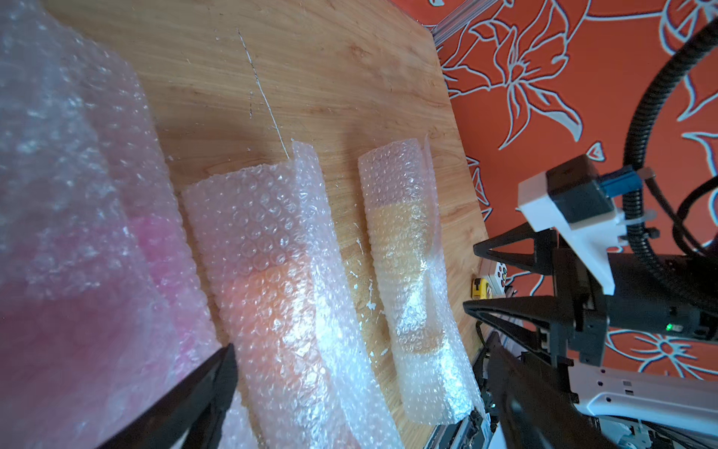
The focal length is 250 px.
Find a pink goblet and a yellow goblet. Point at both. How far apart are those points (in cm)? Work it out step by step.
Pink goblet: at (77, 330), depth ≈ 9.2 cm
Yellow goblet: at (401, 232), depth ≈ 29.9 cm
Offset in the image plane ≈ 15.3 cm
Depth offset = 29.9 - 9.2 = 20.7 cm
Distance = √(offset in the image plane² + depth offset²) = √(15.3² + 20.7²) = 25.7 cm
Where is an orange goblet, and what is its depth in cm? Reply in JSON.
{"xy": [268, 300], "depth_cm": 15.9}
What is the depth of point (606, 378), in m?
0.382
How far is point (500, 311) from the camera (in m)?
0.241
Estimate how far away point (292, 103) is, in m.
0.299
